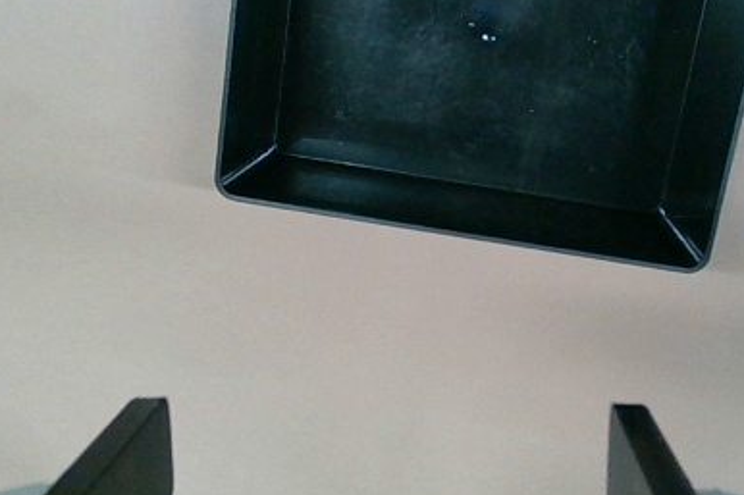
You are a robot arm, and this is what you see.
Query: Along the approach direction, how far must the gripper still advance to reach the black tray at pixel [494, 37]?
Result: It's 40.1 centimeters.
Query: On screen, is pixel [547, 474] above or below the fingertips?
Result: In the picture, pixel [547, 474] is below the fingertips.
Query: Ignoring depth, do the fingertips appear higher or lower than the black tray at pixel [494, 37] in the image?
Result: The fingertips are lower in the image.
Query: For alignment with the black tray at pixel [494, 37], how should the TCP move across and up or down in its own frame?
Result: It's 5.0 centimeters to the right and 9.8 centimeters up in the gripper's frame.
